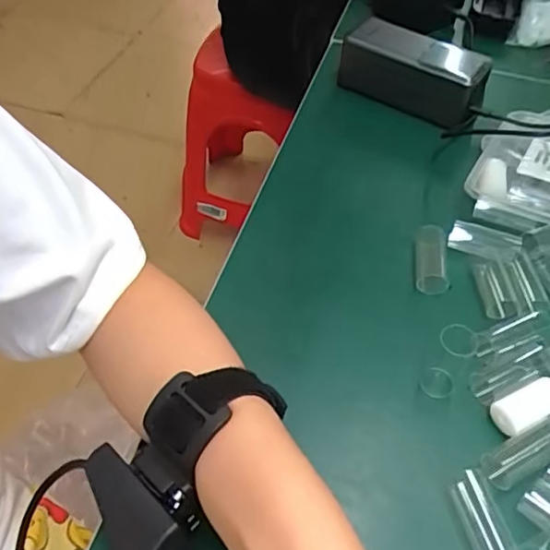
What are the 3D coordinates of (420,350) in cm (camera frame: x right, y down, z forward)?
(9.5, 4.9, 38.2)

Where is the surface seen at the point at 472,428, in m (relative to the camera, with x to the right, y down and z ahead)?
(0.117, 0.091, 0.346)

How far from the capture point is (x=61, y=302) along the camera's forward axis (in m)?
0.311

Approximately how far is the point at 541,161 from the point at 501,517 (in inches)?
11.63

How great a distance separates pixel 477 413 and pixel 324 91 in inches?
13.36

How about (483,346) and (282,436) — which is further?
(483,346)

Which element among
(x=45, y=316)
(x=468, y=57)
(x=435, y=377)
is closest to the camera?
(x=45, y=316)

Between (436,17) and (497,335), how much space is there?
0.433 meters

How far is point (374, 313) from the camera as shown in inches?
15.90

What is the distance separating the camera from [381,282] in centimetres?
41.8

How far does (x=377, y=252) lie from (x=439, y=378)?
4.33 inches

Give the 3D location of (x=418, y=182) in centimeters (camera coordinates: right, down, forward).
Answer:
(11.9, -7.7, 48.4)

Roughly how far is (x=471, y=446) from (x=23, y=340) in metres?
0.267

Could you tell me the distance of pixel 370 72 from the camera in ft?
1.776

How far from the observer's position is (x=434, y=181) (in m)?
0.483

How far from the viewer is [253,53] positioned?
100.2 cm

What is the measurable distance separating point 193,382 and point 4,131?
15.4 centimetres

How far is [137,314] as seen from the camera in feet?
1.053

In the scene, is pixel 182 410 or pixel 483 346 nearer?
pixel 182 410

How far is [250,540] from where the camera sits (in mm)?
220

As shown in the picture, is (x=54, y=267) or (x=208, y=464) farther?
(x=54, y=267)

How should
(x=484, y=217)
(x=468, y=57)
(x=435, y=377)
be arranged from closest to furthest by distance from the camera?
(x=435, y=377) → (x=484, y=217) → (x=468, y=57)

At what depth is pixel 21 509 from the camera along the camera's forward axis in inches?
19.24
